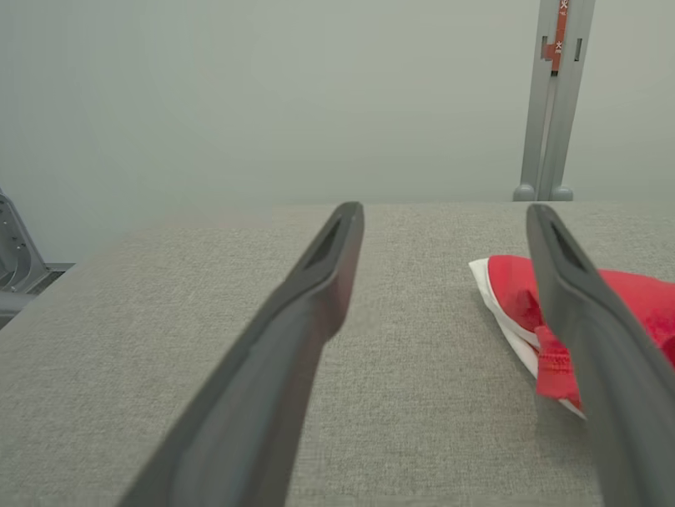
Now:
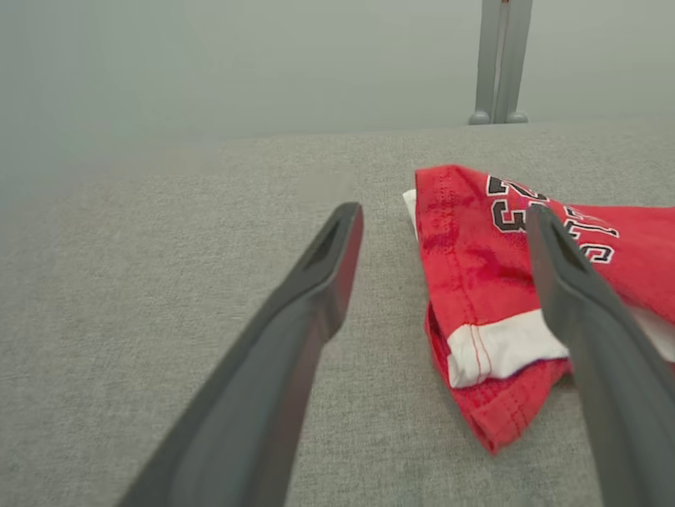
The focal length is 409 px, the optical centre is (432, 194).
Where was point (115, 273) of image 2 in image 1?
[188, 333]
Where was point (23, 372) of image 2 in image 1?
[99, 428]
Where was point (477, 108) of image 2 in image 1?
[522, 180]
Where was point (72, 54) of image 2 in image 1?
[155, 118]
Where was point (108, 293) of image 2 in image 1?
[180, 353]
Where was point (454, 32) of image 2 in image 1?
[503, 110]
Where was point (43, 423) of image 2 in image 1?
[115, 483]
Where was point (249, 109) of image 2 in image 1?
[306, 173]
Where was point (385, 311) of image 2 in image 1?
[446, 393]
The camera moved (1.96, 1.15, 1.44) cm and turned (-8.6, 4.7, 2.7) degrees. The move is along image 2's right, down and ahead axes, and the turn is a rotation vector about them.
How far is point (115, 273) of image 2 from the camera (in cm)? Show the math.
Same point in image 1: (188, 333)
Lens distortion: too large to triangulate
Depth ≈ 25.8 cm
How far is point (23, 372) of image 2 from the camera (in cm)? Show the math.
Same point in image 1: (99, 428)
Lens distortion: too large to triangulate
Depth ≈ 20.4 cm
